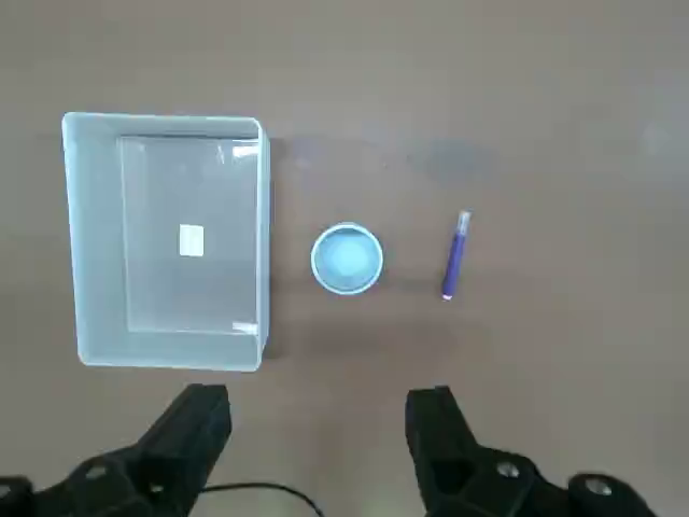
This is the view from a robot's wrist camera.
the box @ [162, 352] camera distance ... 58.7 centimetres
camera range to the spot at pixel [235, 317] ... 63.9 centimetres
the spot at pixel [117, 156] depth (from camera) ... 59.5 centimetres
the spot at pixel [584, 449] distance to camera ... 67.8 centimetres
